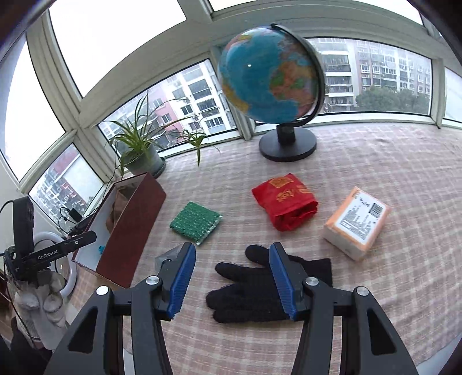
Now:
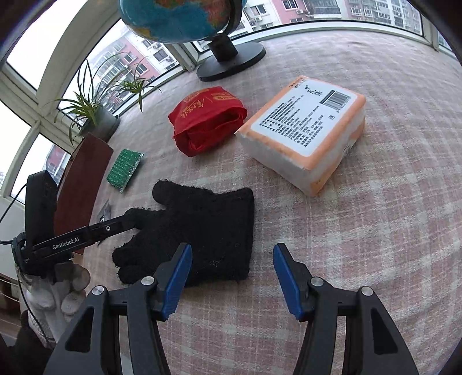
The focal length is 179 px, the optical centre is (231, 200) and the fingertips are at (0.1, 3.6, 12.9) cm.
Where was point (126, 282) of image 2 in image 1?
[222, 322]
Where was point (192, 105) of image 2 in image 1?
[285, 192]
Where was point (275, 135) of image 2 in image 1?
[348, 232]
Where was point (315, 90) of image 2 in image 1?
[365, 202]
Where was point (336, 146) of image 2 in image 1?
[374, 237]
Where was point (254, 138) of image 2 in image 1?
[337, 231]
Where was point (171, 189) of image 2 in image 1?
[267, 254]
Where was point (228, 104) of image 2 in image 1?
[309, 197]
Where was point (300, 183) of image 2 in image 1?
[355, 256]
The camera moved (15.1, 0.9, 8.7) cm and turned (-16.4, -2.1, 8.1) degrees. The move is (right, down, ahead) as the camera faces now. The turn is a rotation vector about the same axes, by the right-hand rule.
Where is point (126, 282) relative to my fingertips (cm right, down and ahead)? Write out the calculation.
In image 1: (222, 322)
Lens distortion: too large to triangulate
Estimated depth ≈ 18.0 cm
Right of the camera ≈ -13.2 cm
Down from the camera ≈ 10.4 cm
From the fingertips = (right, down, depth) − fingertips = (-13.2, 10.4, 18.0) − (0.1, 3.6, 12.9) = (-13.3, 6.8, 5.1) cm
Between the fingers? no
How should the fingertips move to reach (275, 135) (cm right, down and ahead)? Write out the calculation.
In image 1: (348, 232)
Lens distortion: too large to triangulate
Estimated depth ≈ 13.0 cm
Right of the camera ≈ 3.4 cm
Down from the camera ≈ -5.0 cm
From the fingertips = (right, down, depth) − fingertips = (3.4, -5.0, 13.0) − (0.1, 3.6, 12.9) = (3.3, -8.6, 0.1) cm
Between the fingers? no
